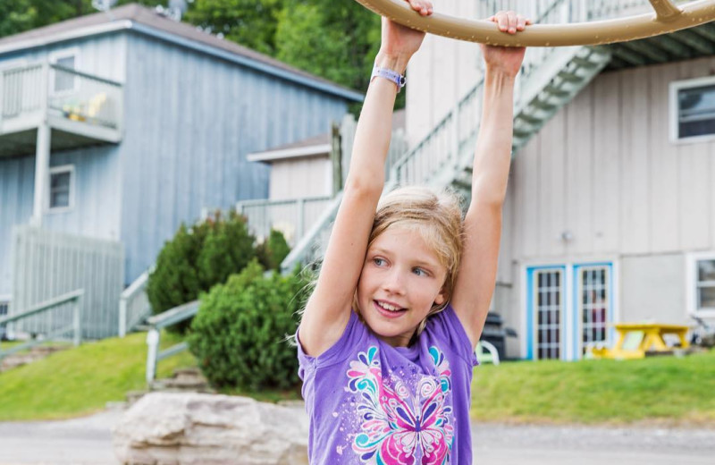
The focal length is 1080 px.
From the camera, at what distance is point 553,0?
17438 millimetres

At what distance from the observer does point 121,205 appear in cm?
2500

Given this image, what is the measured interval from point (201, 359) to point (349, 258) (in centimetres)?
1337

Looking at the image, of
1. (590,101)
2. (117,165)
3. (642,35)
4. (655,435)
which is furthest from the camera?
(117,165)

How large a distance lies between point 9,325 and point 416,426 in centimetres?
2223

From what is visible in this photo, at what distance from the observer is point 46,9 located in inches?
1660

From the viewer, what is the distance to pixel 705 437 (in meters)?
10.8

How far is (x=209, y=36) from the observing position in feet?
96.0

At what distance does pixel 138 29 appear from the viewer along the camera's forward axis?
25.5 meters

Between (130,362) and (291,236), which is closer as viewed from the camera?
(130,362)

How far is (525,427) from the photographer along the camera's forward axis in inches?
474

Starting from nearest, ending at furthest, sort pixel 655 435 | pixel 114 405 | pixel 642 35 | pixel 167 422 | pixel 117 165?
pixel 642 35
pixel 167 422
pixel 655 435
pixel 114 405
pixel 117 165

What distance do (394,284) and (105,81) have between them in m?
22.8

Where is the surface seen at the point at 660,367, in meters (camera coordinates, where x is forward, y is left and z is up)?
(13.07, -3.67, -1.62)

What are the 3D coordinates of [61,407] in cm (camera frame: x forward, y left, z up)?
(1647, 451, -266)

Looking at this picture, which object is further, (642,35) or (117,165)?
(117,165)

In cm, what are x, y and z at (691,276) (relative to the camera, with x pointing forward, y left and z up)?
(1767, -545, -72)

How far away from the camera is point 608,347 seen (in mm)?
17812

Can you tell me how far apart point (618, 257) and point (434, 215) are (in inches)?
641

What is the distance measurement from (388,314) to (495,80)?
2.43 ft

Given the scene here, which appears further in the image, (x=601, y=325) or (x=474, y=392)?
(x=601, y=325)

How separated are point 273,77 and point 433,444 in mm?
26955

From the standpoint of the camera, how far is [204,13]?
42.1m
